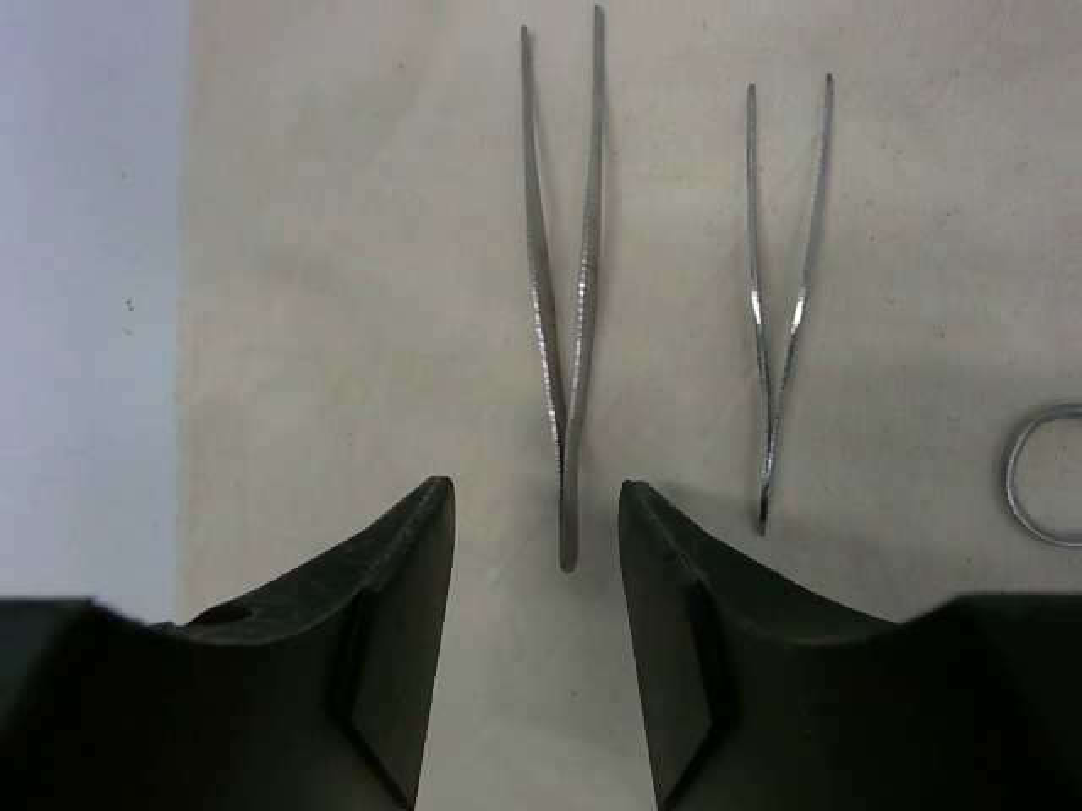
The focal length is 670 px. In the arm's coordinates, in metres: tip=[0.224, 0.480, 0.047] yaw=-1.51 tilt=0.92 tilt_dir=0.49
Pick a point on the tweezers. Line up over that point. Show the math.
Tweezers: pixel (565, 421)
Going straight down, the gripper lands at: (579, 469)
Offset right in the picture ≈ -0.004 m
Offset up in the picture ≈ 0.012 m
Picture right, in the arm's axes = (cos(yaw), sin(yaw)) = (cos(-1.51), sin(-1.51)) = (0.061, -0.998)
Picture up, in the arm's axes = (-sin(yaw), cos(yaw)) = (0.998, 0.061)
Move = offset right × picture right + offset up × picture up = -0.004 × (0.061, -0.998) + 0.012 × (0.998, 0.061) = (0.012, 0.005) m
Goal = tip + move = (0.224, 0.480) + (0.012, 0.005) = (0.236, 0.485) m
Length of the move = √(0.012² + 0.005²) = 0.013 m
Lined up to begin with (within 0.02 m)? 0.013 < 0.02, so yes
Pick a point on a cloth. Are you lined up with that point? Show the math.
Cloth: pixel (359, 350)
Going straight down, the gripper lands at: (579, 469)
Offset right in the picture ≈ -0.075 m
Offset up in the picture ≈ 0.032 m
Picture right, in the arm's axes = (cos(yaw), sin(yaw)) = (cos(-1.51), sin(-1.51)) = (0.061, -0.998)
Picture up, in the arm's axes = (-sin(yaw), cos(yaw)) = (0.998, 0.061)
Move = offset right × picture right + offset up × picture up = -0.075 × (0.061, -0.998) + 0.032 × (0.998, 0.061) = (0.027, 0.077) m
Goal = tip + move = (0.224, 0.480) + (0.027, 0.077) = (0.251, 0.557) m
Length of the move = √(0.027² + 0.077²) = 0.082 m
Lined up (within 0.02 m)? 0.082 ≥ 0.02, so no
